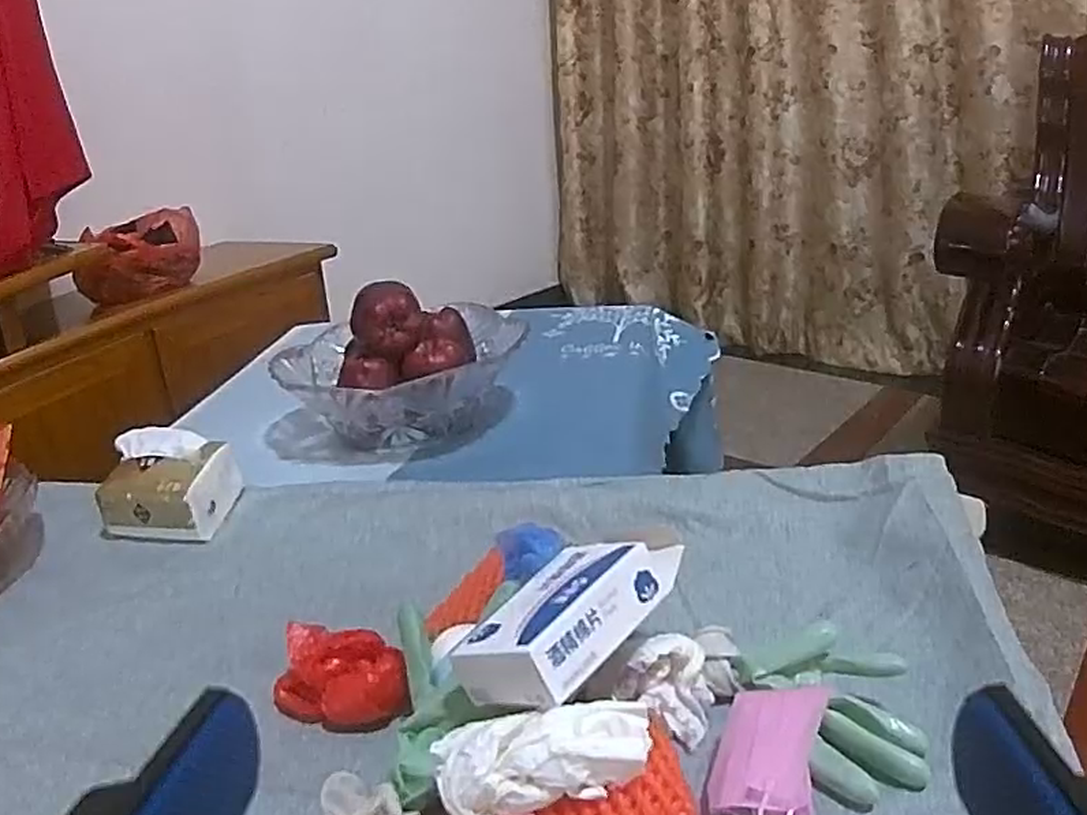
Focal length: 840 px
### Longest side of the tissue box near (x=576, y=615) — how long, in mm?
116 millimetres.

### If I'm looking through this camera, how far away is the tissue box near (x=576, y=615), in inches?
15.2 inches.

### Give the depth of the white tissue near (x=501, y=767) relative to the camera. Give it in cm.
34.5 centimetres.

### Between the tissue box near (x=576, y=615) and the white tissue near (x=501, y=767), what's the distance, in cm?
8.0 centimetres.

